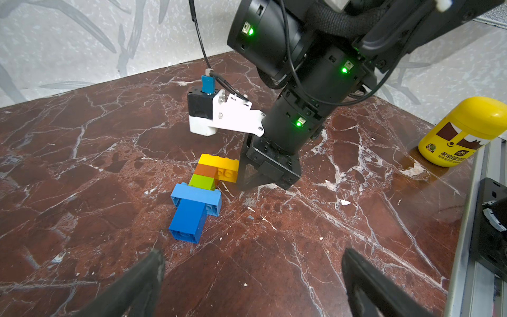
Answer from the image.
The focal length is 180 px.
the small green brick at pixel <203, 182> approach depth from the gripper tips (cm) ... 14.9
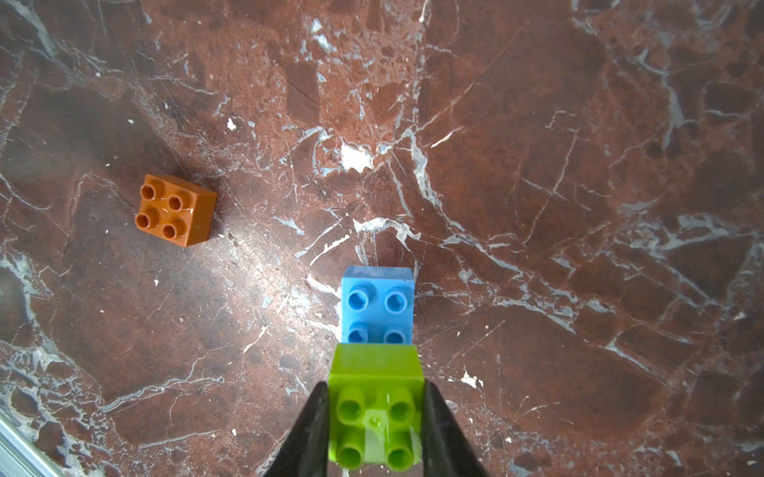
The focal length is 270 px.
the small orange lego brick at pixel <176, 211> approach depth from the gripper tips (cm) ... 7.9
